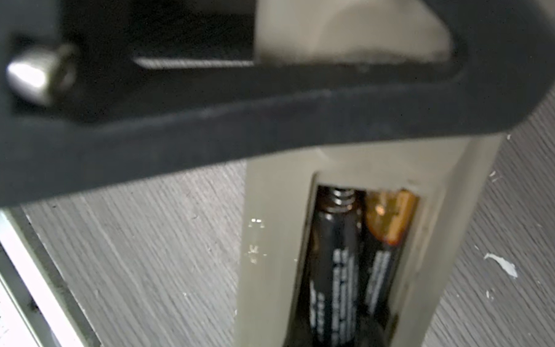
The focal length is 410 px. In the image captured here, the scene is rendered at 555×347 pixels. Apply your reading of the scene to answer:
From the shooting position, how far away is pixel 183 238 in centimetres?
21.5

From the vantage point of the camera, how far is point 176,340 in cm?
22.1

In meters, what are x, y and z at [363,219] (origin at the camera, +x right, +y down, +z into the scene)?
(0.018, 0.008, 0.085)

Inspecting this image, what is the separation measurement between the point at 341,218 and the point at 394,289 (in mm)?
23

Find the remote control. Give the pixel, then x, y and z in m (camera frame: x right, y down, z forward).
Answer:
[274,272], at (0.000, 0.018, 0.089)

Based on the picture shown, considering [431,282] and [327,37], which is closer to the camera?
[327,37]

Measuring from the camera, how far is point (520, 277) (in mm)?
181

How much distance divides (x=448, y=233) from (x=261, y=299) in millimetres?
41

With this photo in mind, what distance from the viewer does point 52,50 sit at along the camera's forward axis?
47mm

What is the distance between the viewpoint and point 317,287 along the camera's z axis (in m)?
0.089

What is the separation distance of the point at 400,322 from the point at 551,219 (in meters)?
0.124

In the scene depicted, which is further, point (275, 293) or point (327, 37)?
point (275, 293)

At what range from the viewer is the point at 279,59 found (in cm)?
6.4

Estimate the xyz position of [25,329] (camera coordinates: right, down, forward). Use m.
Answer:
(-0.120, 0.068, 0.236)

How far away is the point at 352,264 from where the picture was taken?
0.086 m

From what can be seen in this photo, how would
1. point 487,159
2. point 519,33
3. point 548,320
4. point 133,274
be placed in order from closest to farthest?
point 519,33, point 487,159, point 548,320, point 133,274

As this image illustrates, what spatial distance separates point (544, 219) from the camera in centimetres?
17.5

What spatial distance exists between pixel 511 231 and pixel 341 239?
0.134 meters
